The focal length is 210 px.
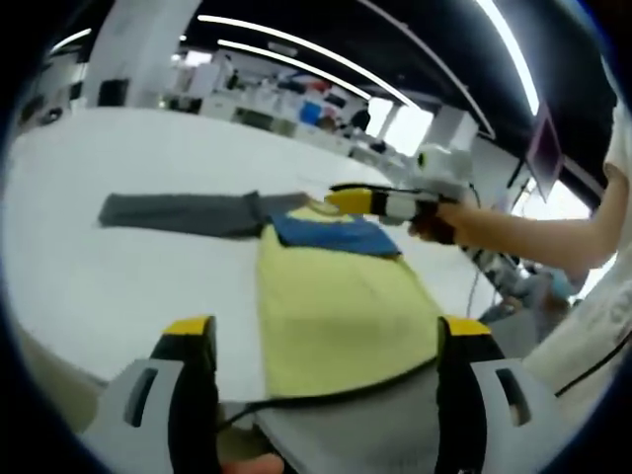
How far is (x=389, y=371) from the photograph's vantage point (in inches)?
8.80

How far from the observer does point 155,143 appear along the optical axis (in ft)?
1.44

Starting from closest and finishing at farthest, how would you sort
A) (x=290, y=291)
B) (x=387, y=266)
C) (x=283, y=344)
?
1. (x=283, y=344)
2. (x=290, y=291)
3. (x=387, y=266)

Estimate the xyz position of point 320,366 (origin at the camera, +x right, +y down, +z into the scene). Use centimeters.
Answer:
(-0.5, 15.4, 20.1)

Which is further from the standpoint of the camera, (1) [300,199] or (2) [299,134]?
(2) [299,134]

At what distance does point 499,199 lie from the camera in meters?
3.58

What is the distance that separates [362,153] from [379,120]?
5.63 meters

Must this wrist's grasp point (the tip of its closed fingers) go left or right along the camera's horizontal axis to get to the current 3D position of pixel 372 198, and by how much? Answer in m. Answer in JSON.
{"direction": "right", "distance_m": 0.056}

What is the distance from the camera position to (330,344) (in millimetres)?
233

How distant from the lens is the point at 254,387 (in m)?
0.15

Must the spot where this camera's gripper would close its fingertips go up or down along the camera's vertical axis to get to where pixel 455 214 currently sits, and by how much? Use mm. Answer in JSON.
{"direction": "up", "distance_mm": 71}

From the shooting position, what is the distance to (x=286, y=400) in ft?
0.51

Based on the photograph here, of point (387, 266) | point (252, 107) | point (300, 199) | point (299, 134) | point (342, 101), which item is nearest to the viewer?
point (387, 266)

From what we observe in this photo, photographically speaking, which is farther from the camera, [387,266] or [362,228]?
[362,228]

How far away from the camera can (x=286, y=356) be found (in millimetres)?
197

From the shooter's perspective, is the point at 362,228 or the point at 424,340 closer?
the point at 424,340

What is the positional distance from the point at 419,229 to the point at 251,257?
24.9 cm

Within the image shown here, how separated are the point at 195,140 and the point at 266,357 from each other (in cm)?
68.9

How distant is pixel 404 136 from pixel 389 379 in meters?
7.26

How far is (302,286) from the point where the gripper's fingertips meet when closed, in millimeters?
172

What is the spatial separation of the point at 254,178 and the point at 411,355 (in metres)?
0.53

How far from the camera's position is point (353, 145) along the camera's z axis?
2.63 metres

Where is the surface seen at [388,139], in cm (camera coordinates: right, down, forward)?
(227.9, -325.0, 678.6)

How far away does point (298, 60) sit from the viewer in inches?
210.87

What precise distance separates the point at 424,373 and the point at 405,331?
0.270 ft

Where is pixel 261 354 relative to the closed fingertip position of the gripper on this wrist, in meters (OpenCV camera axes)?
(-0.065, 0.081, 0.064)

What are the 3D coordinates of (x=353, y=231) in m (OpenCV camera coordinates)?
(0.065, 0.002, 0.484)
